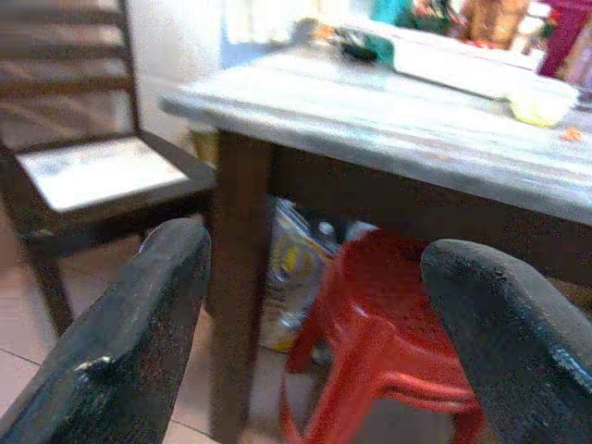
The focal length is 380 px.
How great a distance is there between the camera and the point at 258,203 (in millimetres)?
401

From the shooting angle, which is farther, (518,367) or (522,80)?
(522,80)

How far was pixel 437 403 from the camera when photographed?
0.481 meters

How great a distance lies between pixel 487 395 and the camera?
0.077 metres

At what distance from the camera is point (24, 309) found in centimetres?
93.5

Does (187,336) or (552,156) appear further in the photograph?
(552,156)

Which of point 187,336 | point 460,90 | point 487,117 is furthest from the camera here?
point 460,90

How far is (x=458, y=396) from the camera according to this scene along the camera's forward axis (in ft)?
1.541

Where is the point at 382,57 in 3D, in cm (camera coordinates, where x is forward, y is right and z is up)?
(63.7, 13.9, 27.5)

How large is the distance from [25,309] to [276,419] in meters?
0.684

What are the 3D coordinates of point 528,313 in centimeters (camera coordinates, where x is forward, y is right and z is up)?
(6.4, 3.9, -1.6)

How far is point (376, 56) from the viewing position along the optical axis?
2.052 ft

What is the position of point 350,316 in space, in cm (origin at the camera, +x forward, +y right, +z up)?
(50.7, 6.7, -13.2)

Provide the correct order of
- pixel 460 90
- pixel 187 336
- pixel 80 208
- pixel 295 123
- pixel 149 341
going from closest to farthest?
pixel 149 341, pixel 187 336, pixel 295 123, pixel 460 90, pixel 80 208

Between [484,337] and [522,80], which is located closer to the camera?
[484,337]

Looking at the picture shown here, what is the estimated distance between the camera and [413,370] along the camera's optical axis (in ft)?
1.536

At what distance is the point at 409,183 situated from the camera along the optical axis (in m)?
0.330

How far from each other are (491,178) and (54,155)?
0.860 meters

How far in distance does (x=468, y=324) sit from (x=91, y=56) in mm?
1020

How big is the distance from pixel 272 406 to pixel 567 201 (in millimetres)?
754

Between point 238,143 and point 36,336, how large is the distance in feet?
2.759

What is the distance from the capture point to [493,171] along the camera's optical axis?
0.972ft

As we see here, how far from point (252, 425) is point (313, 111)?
2.338ft
